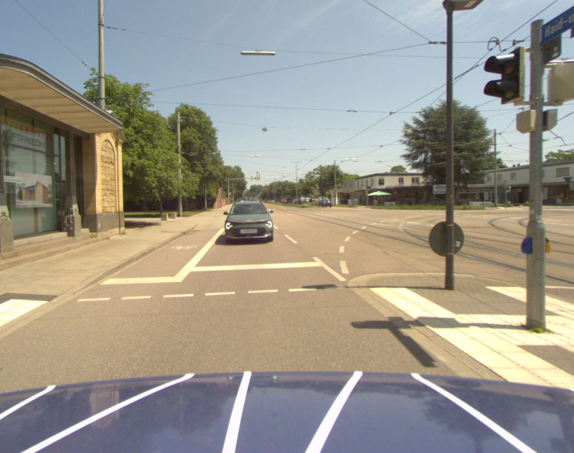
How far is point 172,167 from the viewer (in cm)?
2096

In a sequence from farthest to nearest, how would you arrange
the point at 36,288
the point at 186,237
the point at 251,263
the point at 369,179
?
the point at 369,179 > the point at 186,237 > the point at 251,263 > the point at 36,288

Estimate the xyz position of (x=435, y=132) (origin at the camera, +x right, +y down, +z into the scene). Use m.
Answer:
(24.57, -16.14, 58.45)

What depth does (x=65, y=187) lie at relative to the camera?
11.4 m

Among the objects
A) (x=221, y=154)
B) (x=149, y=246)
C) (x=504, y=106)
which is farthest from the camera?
(x=221, y=154)

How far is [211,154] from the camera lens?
150 feet

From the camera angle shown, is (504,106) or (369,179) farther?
(369,179)

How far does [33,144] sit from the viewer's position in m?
8.81

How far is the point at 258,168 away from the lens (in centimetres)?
5922

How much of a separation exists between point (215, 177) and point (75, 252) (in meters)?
34.7

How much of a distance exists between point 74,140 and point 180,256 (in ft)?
20.7

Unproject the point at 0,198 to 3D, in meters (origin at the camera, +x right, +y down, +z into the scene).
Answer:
(-6.89, -0.66, 7.01)

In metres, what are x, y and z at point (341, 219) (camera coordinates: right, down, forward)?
(3.54, -0.51, 23.20)

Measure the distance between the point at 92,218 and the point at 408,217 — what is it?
21158 millimetres

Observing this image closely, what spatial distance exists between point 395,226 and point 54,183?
613 inches

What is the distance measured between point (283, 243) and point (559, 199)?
65.9m

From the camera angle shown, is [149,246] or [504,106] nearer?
[504,106]

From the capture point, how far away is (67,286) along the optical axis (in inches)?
244

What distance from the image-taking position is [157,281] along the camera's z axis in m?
6.98

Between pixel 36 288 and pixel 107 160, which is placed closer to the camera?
pixel 36 288

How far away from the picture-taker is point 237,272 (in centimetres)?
790

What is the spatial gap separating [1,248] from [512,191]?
263 ft

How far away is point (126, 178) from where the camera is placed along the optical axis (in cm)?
1765
